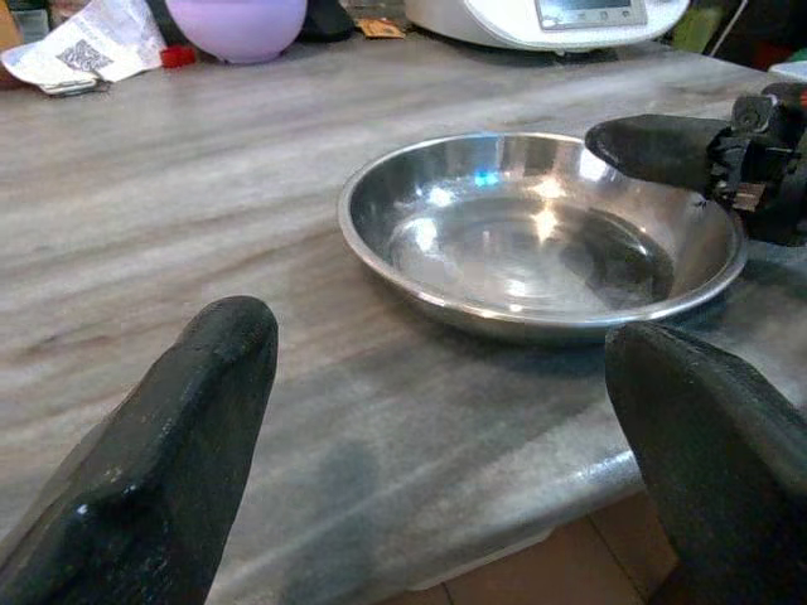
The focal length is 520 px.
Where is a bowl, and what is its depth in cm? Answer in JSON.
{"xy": [542, 232], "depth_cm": 24.5}
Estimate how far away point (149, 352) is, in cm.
18.4
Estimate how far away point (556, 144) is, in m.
0.257
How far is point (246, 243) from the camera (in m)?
0.242
